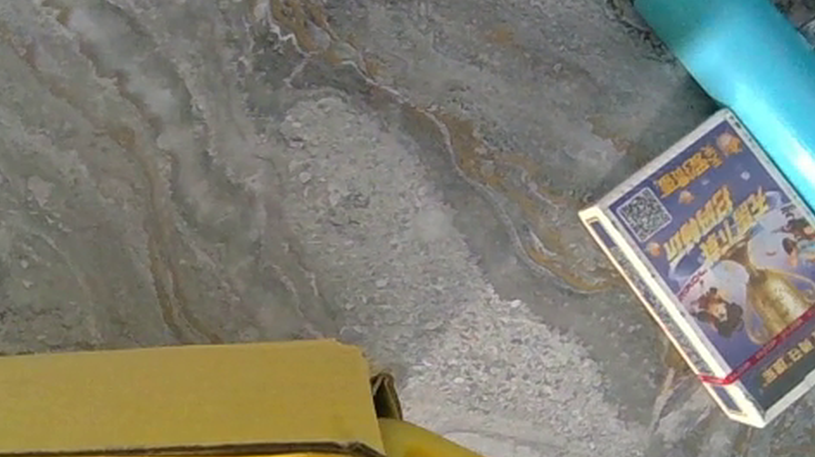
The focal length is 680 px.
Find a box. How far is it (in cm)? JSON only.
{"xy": [732, 266], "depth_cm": 22.0}
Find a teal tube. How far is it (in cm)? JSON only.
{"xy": [729, 35], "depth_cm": 22.0}
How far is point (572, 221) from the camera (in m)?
0.239
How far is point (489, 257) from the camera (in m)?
0.236
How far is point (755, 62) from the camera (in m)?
0.219
